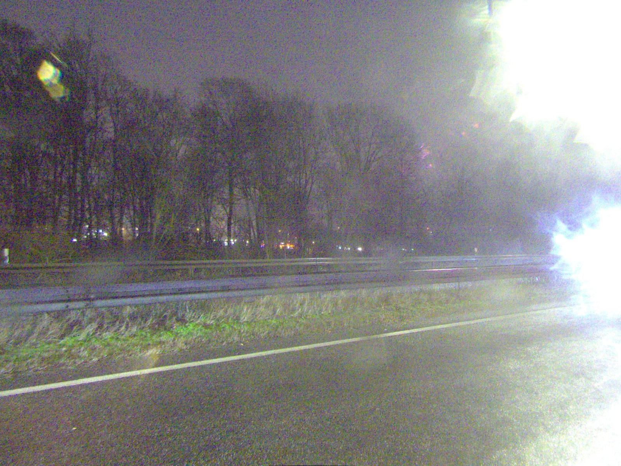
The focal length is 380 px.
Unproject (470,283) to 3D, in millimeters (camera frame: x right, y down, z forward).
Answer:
(4117, 1237, 9765)

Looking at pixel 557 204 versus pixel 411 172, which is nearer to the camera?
pixel 557 204

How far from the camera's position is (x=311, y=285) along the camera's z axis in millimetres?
6924

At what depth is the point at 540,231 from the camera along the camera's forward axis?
3550 cm

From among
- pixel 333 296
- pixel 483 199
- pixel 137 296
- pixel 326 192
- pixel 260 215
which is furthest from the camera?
pixel 483 199

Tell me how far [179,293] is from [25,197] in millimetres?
26412

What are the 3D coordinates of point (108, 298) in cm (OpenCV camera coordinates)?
(-276, 86, 523)

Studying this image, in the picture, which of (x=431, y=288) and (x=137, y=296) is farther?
(x=431, y=288)

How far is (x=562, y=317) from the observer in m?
7.07

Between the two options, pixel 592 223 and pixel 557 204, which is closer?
pixel 592 223

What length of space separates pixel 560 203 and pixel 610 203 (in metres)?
23.0

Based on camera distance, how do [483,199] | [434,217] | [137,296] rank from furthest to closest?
[434,217] > [483,199] > [137,296]

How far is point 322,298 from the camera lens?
712 centimetres

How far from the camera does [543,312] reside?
741 centimetres

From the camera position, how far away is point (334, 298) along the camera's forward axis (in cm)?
721

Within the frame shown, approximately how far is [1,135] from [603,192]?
3032cm

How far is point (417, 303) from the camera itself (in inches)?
311

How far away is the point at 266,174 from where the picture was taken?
2567 cm

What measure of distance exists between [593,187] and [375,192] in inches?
422

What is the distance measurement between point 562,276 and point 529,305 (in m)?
4.48

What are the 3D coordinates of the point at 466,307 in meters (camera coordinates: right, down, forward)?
(3.12, 1.44, 7.60)

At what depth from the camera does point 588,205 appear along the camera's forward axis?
48.6 ft

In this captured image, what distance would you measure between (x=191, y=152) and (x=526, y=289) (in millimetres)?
16854
